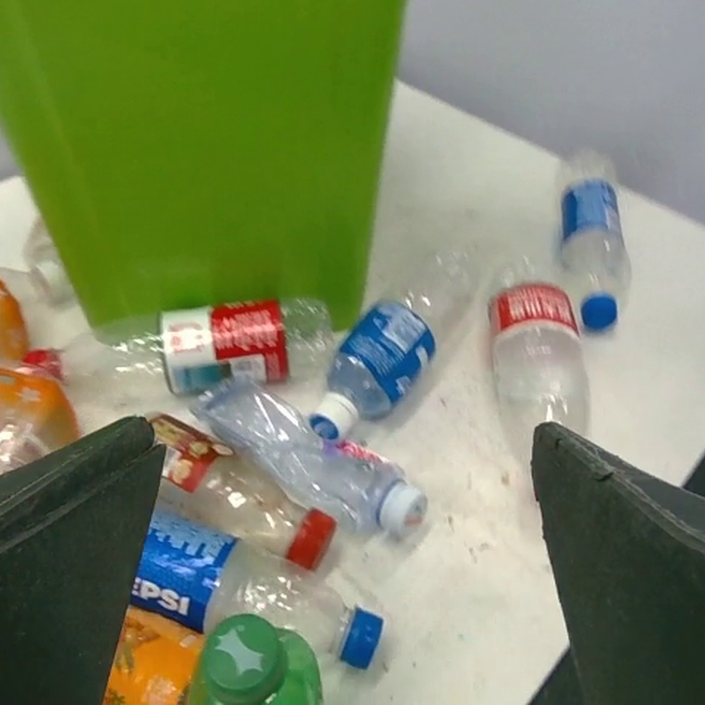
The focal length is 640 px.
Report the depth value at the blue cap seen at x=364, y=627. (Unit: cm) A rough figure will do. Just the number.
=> 35
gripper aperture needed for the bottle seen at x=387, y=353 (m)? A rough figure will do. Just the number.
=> 0.06
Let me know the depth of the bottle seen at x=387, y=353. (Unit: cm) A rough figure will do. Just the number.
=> 46
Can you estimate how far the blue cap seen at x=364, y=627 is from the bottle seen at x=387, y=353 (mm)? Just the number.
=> 191
